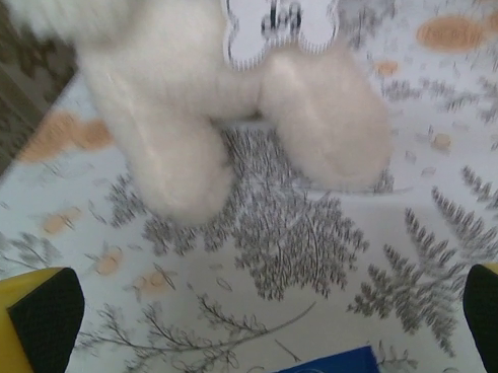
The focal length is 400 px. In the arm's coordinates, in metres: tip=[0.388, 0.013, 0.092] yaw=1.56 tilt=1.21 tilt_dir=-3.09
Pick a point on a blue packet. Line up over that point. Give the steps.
Blue packet: at (332, 368)
Where the gripper would land: (305, 368)
Offset right in the picture: about 0.010 m
Offset up in the picture: about -0.007 m
Picture right, in the arm's axes = (cos(yaw), sin(yaw)) = (cos(1.56), sin(1.56)) = (0.011, 1.000)
Picture up, in the arm's axes = (-sin(yaw), cos(yaw)) = (-1.000, 0.011)
Move = offset right * picture right + offset up * picture up = 0.010 * (0.011, 1.000) + (-0.007) * (-1.000, 0.011) = (0.007, 0.010) m
Target = tip + move = (0.388, 0.013) + (0.007, 0.010) = (0.395, 0.023) m
Length of the move = sqrt(0.007^2 + 0.010^2) = 0.012 m
Lined up before the move (within 0.02 m)? 0.012 < 0.02, so yes
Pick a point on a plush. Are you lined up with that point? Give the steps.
Plush: at (240, 79)
Where the gripper would land: (305, 368)
Offset right in the picture: about -0.013 m
Offset up in the picture: about 0.091 m
Picture right, in the arm's axes = (cos(yaw), sin(yaw)) = (cos(1.56), sin(1.56)) = (0.011, 1.000)
Picture up, in the arm's axes = (-sin(yaw), cos(yaw)) = (-1.000, 0.011)
Move = offset right * picture right + offset up * picture up = -0.013 * (0.011, 1.000) + 0.091 * (-1.000, 0.011) = (-0.091, -0.012) m
Target = tip + move = (0.388, 0.013) + (-0.091, -0.012) = (0.297, 0.001) m
Length of the move = sqrt((-0.091)^2 + (-0.012)^2) = 0.092 m
Lined up (within 0.02 m)? 0.092 >= 0.02, so no
